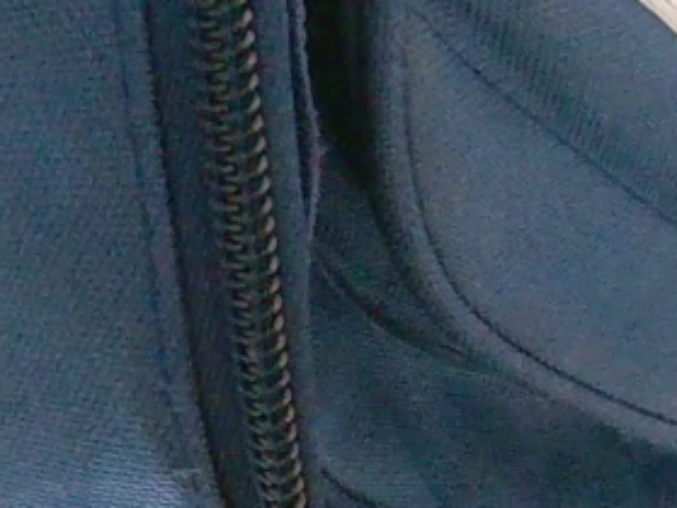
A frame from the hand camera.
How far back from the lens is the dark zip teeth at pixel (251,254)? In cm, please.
8.8
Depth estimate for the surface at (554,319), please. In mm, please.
148
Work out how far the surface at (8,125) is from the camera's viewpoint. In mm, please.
95
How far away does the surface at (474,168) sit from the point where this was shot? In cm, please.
12.8
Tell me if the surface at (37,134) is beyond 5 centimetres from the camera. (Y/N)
Y
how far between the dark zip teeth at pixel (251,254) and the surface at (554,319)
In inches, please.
2.9
